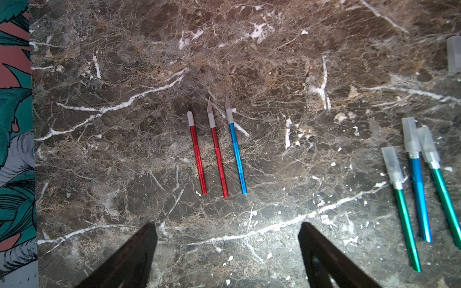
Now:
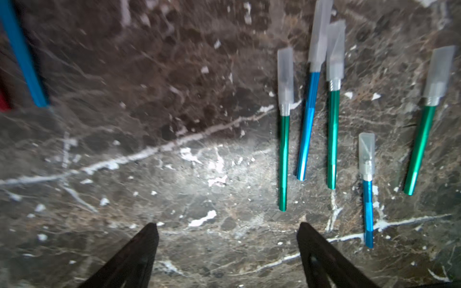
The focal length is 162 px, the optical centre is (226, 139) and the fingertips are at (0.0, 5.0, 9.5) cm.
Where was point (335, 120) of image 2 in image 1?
[445, 189]
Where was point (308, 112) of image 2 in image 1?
[418, 185]
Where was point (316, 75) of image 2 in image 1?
[416, 160]
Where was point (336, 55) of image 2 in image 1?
[428, 146]
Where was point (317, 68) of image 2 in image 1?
[416, 156]
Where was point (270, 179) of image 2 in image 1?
[396, 240]
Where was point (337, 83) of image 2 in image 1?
[436, 164]
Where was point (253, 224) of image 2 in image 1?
[390, 285]
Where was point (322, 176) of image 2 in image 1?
[448, 237]
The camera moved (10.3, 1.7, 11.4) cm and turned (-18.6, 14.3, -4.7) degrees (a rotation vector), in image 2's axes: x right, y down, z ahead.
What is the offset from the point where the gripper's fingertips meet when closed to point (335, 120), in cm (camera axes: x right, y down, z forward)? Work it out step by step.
In image 1: (445, 189)
Lens distortion: small, but non-square pixels can throw off triangulation
Depth by eye ≈ 14.6 cm
Right of the camera = (x - centre x) × depth / focal length = (335 - 226) × 14.6 / 162 = 9.8 cm
Down from the camera = (y - centre y) × depth / focal length = (120 - 139) × 14.6 / 162 = -1.7 cm
Offset = (right, down, depth) - fingertips = (9.8, -1.7, 14.6) - (0.0, 5.0, 9.5) = (9.8, -6.7, 5.1) cm
Between the fingers? no
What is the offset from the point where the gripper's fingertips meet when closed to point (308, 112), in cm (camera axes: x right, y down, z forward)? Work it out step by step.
In image 1: (418, 185)
Lens distortion: small, but non-square pixels can throw off triangulation
Depth by eye ≈ 14.2 cm
Right of the camera = (x - centre x) × depth / focal length = (308 - 226) × 14.2 / 162 = 7.2 cm
Down from the camera = (y - centre y) × depth / focal length = (112 - 139) × 14.2 / 162 = -2.4 cm
Offset = (right, down, depth) - fingertips = (7.2, -2.4, 14.2) - (0.0, 5.0, 9.5) = (7.2, -7.4, 4.7) cm
Between the fingers? no
